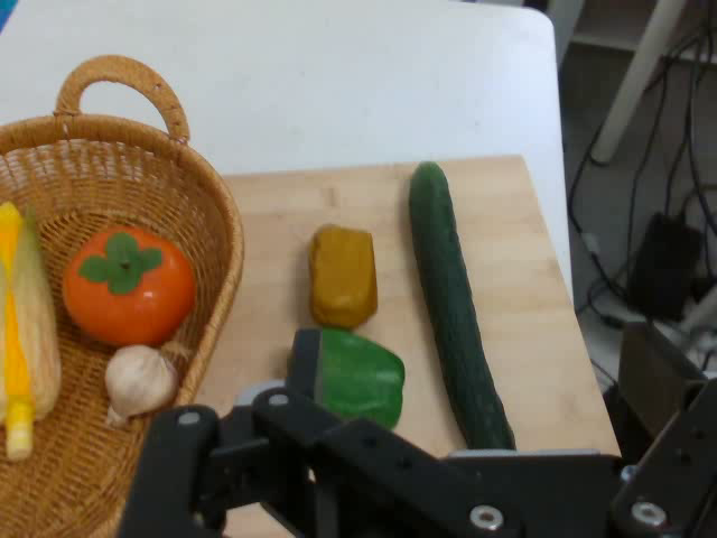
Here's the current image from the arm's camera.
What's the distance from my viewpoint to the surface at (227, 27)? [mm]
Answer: Roughly 752 millimeters
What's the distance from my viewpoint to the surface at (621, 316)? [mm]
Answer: Roughly 1234 millimeters
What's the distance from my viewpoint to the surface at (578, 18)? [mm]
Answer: Roughly 1232 millimeters
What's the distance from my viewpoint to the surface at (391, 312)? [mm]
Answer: Roughly 555 millimeters
